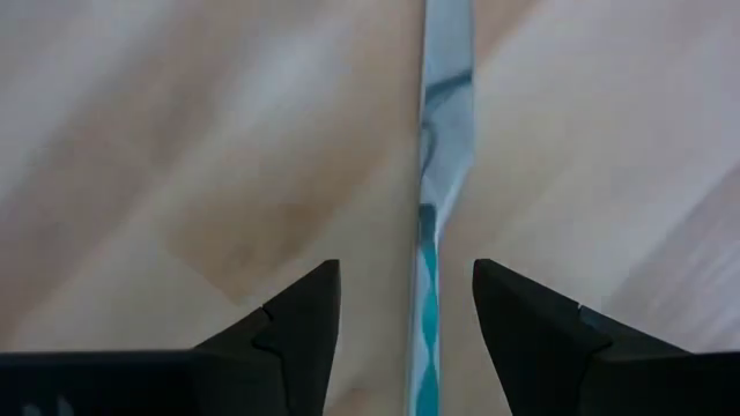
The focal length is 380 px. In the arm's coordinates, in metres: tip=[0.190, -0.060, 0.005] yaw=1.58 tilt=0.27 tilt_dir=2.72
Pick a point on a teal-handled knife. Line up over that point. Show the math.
Teal-handled knife: at (443, 198)
Where the gripper would land: (399, 264)
Gap right in the picture ≈ 0.014 m
Gap up in the picture ≈ 0.022 m
Picture right, in the arm's axes = (cos(yaw), sin(yaw)) = (cos(1.58), sin(1.58)) = (-0.009, 1.000)
Picture up, in the arm's axes = (-sin(yaw), cos(yaw)) = (-1.000, -0.009)
Move = gap right × picture right + gap up × picture up = 0.014 × (-0.009, 1.000) + 0.022 × (-1.000, -0.009) = (-0.022, 0.014) m
Target = tip + move = (0.190, -0.060) + (-0.022, 0.014) = (0.168, -0.046) m
Distance to move = √((-0.022)² + 0.014²) = 0.026 m
Lined up already (within 0.02 m)? 0.026 ≥ 0.02, so no
